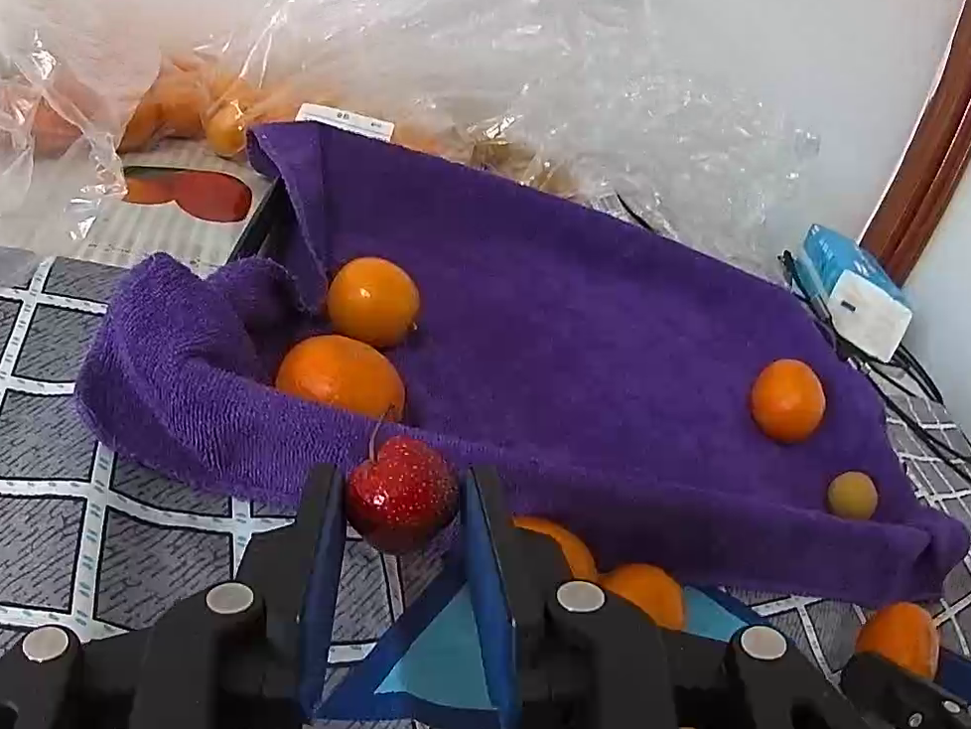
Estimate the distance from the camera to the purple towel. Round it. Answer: It's 12 inches away.
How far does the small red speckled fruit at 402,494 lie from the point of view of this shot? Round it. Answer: Close to 4 inches.
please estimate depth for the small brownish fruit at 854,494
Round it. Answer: Close to 9 inches.
